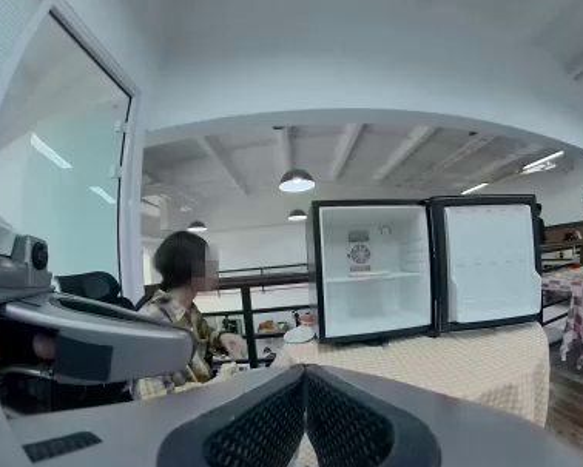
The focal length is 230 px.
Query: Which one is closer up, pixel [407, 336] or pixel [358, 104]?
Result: pixel [407, 336]
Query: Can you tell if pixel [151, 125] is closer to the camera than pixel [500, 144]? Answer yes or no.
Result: Yes.
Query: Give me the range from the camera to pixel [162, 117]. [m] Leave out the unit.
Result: 1.62
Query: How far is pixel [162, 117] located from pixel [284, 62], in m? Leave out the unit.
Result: 1.04
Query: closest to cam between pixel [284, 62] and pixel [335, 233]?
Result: pixel [335, 233]
